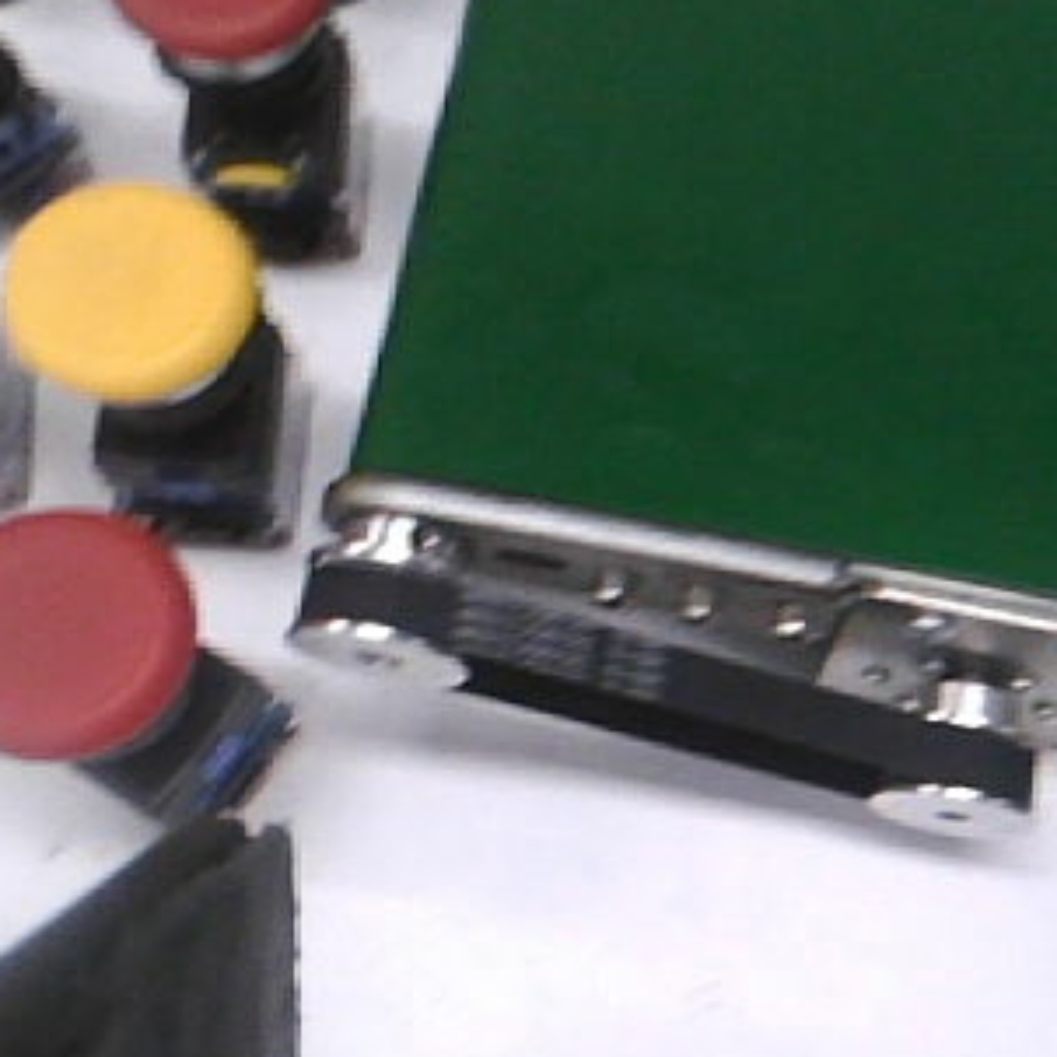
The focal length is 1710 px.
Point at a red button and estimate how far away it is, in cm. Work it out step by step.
Position in the image: (61, 621)
Edges: (59, 512), (59, 757)
Apparent size = 757 - 512 = 245 px
Real size ~ 3.6 cm
Depth = focal length * real size / apparent size = 1710 * 3.6 / 245 = 25.1 cm
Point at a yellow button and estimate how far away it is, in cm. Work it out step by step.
Position in the image: (131, 281)
Edges: (1, 292), (257, 292)
Apparent size = 257 - 1 = 256 px
Real size ~ 3.7 cm
Depth = focal length * real size / apparent size = 1710 * 3.7 / 256 = 24.7 cm
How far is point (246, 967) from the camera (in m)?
0.106
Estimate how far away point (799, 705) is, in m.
0.270
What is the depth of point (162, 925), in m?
0.095
